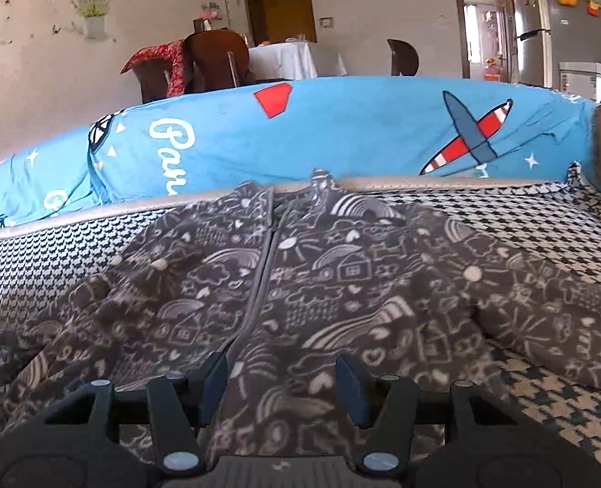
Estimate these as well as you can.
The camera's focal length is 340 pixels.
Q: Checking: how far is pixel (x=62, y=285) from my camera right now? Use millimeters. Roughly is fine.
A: 354 mm
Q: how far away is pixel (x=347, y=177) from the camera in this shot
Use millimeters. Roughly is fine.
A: 491 mm
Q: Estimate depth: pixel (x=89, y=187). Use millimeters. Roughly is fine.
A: 533 mm
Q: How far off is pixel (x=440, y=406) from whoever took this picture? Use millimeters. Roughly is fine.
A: 76 mm
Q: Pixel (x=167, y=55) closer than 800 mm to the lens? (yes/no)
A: No
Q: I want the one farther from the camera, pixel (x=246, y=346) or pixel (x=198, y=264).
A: Pixel (x=198, y=264)
